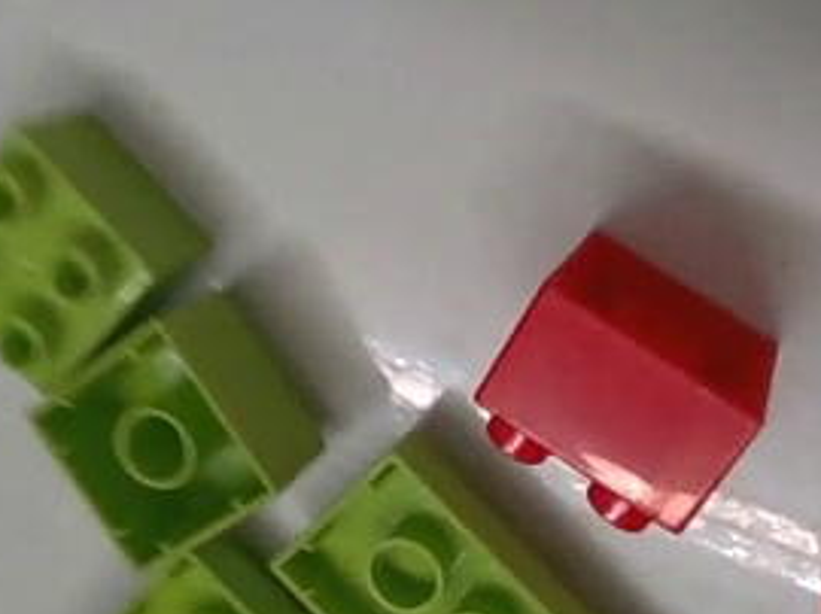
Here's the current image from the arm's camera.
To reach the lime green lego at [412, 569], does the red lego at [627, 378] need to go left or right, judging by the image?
left
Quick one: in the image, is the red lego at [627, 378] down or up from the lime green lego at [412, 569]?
up
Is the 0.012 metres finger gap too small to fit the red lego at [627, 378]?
Yes.
